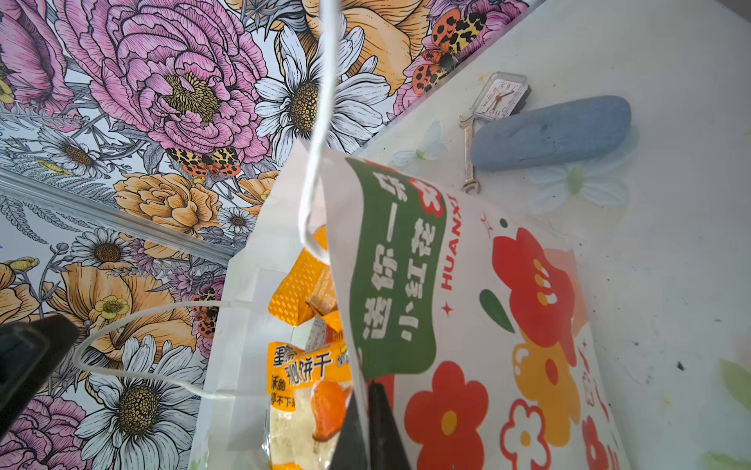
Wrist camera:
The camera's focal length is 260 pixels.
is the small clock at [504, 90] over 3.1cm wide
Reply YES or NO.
YES.
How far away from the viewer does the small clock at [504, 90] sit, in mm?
360
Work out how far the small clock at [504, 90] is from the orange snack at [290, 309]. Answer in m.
0.385
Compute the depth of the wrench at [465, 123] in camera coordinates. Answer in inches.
16.6
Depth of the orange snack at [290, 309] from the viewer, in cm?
18.1
